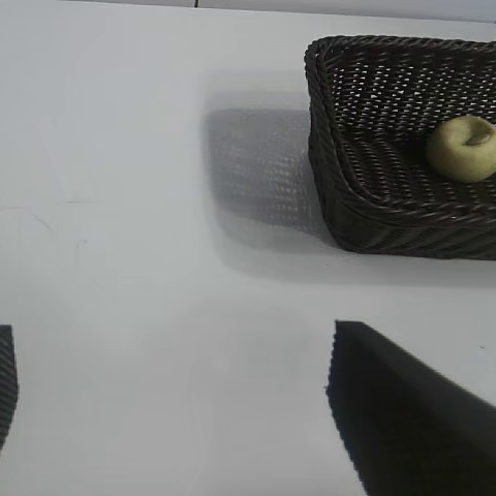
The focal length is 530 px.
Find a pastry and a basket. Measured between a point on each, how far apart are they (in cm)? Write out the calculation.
Pastry: at (463, 148), depth ≈ 46.6 cm
Basket: at (327, 135), depth ≈ 39.4 cm
Gap in the image plane ≈ 13.7 cm
Depth gap = 46.6 − 39.4 = 7.2 cm
Distance = √(gap in the image plane² + depth gap²) = √(13.7² + 7.2²) = 15.5 cm
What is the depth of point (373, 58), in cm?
46.8
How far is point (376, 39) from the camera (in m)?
0.462
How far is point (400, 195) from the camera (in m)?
0.467
